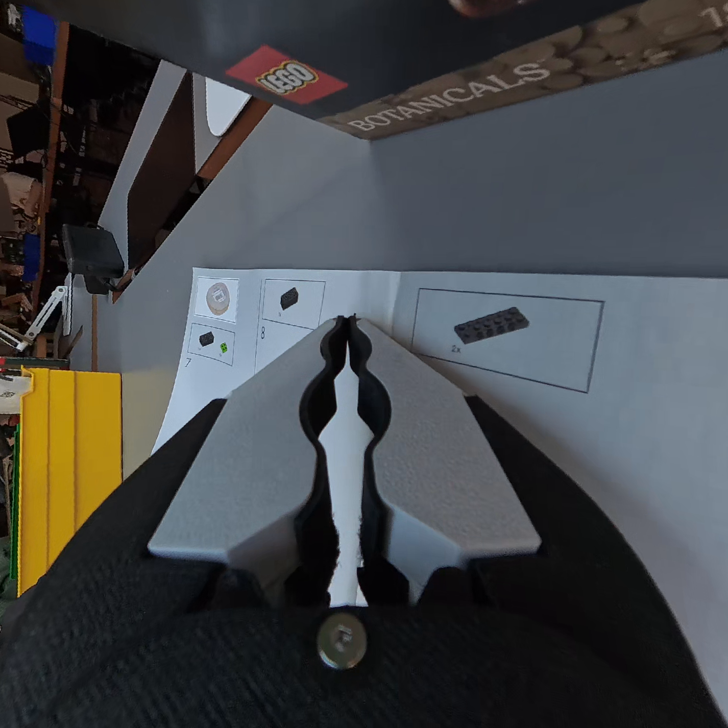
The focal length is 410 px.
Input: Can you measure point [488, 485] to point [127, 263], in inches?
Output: The distance is about 22.0 in.
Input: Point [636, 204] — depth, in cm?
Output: Around 8.8 cm.
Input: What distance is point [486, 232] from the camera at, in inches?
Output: The camera is 4.6 in from point [486, 232].
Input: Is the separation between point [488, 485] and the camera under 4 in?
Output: yes
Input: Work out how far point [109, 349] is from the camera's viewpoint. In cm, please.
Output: 60.1 cm.
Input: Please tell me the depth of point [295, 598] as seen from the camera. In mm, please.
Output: The depth is 164 mm.
